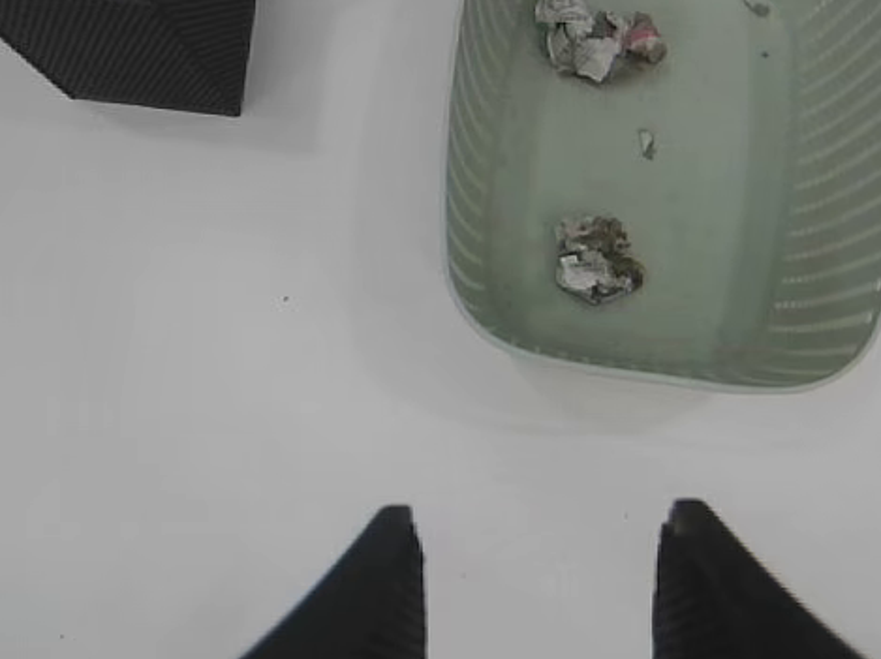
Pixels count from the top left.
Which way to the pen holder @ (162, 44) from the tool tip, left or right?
left

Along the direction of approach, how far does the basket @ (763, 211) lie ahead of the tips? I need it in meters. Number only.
0.284

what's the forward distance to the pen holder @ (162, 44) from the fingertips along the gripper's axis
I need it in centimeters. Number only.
24.0

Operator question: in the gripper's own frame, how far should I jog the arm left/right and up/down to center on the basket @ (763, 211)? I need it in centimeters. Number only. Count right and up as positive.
[10.4, -4.3]

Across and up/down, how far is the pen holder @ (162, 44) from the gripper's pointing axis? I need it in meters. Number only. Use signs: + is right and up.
[-0.125, 0.032]

